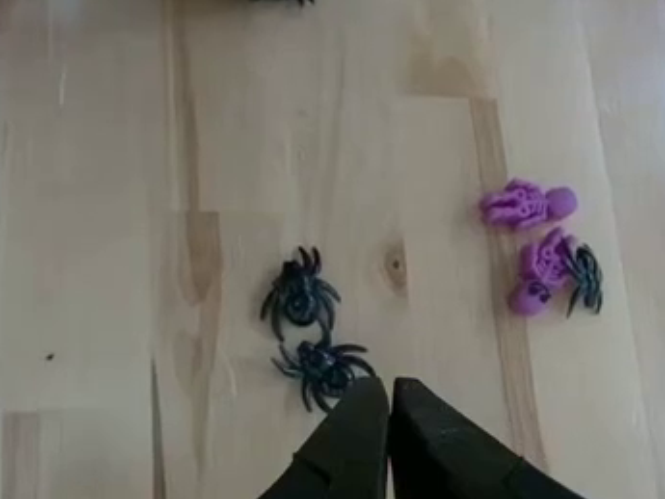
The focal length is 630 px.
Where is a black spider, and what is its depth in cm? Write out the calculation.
Position in the image: (299, 299)
Edges: (260, 315), (326, 283)
Size in the image = √((326 − 260)² + (315 − 283)²) = 73 px
Actual size ≈ 2.4 cm
Depth = focal length × actual size ÷ size in the image = 630 × 2.4 ÷ 73 = 20.7 cm
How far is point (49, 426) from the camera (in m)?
0.188
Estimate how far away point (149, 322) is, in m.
0.201
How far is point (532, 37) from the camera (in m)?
0.254
